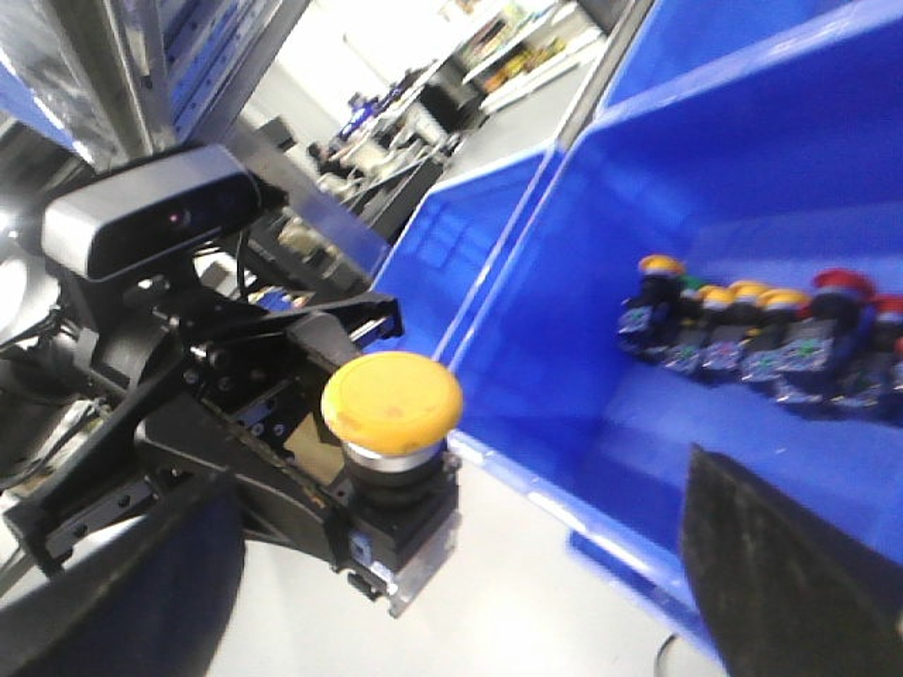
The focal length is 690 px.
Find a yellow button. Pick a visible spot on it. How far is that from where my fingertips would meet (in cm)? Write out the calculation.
Where the fingertips would meet: at (465, 512), depth ≈ 11.7 cm
Yellow button: at (390, 402), depth ≈ 18.5 cm
Ahead = object depth − fingertip depth = 18.5 − 11.7 = 6.8 cm
Right of the fingertips ≈ -1.8 cm
Down from the fingertips ≈ -1.0 cm
Straight-line distance = √(ahead² + right² + down²) = √(6.8² + (-1.8)² + (-1.0)²) = 7.1 cm
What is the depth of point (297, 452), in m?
0.287
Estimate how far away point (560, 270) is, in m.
0.640
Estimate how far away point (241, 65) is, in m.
0.992
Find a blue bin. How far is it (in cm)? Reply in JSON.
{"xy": [754, 168], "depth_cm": 55.7}
